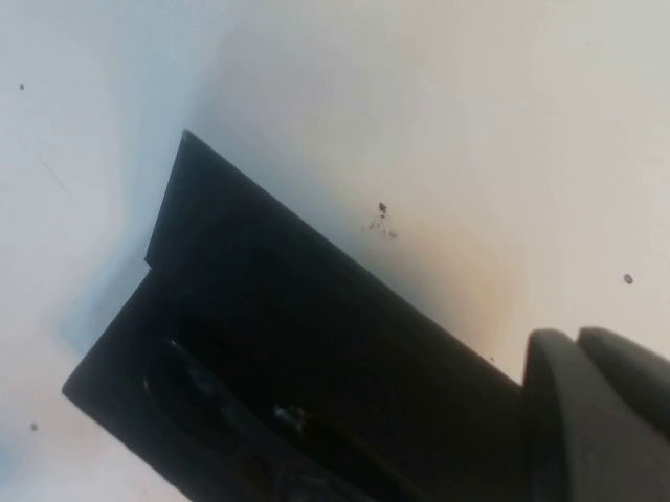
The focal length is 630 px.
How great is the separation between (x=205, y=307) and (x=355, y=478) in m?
0.09

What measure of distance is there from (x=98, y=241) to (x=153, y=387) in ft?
0.27

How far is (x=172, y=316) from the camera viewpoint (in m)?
0.26

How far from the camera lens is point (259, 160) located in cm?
28.9

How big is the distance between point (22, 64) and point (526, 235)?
25.0 centimetres

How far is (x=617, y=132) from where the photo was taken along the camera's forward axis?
0.868 ft

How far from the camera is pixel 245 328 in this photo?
0.26 m

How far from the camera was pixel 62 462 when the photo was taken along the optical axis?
303 mm

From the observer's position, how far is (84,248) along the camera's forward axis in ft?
0.99

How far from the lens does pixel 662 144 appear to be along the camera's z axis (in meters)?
0.26

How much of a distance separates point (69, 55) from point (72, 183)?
61 mm

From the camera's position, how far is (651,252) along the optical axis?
0.26 m

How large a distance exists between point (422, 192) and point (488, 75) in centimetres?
5.7

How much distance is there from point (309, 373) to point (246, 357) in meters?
0.03

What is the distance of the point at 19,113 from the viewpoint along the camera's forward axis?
31.1cm

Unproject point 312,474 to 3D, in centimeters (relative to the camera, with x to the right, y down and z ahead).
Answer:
(-0.8, 8.4, 25.4)

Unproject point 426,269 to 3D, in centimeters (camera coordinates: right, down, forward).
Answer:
(4.1, 0.2, 27.7)

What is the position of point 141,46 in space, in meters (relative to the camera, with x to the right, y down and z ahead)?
(-0.089, -0.102, 0.298)
